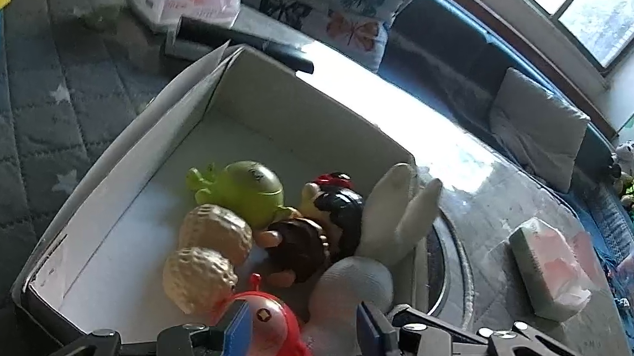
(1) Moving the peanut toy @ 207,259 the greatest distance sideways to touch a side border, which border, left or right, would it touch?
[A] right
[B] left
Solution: [A]
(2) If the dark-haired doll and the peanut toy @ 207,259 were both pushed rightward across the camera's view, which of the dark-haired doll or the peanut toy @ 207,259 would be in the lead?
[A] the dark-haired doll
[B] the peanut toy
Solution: [A]
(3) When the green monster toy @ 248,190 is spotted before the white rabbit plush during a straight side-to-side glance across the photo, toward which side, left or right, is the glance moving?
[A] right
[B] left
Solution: [A]
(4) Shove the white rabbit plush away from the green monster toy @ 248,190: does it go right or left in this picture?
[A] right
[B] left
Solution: [A]
